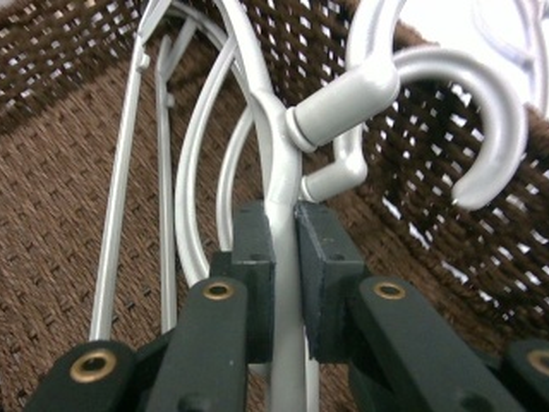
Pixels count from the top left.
- closest between the point at (x=520, y=138) and the point at (x=410, y=256): the point at (x=520, y=138)
- the point at (x=124, y=244) depth (from camera): 22.8cm
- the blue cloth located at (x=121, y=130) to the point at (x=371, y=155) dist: blue cloth not found
- hook position in the image: (x=505, y=122)
